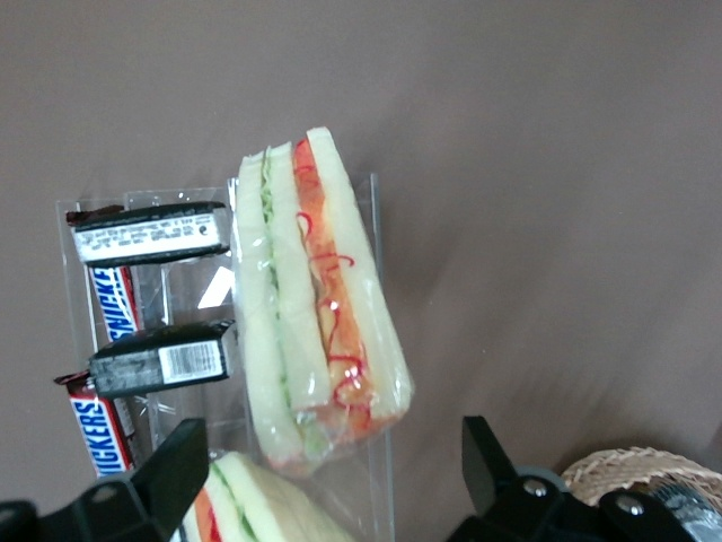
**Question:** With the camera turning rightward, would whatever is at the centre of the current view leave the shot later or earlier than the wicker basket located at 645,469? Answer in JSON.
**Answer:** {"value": "earlier"}

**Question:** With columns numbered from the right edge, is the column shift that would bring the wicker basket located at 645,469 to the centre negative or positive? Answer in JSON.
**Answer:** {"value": "positive"}

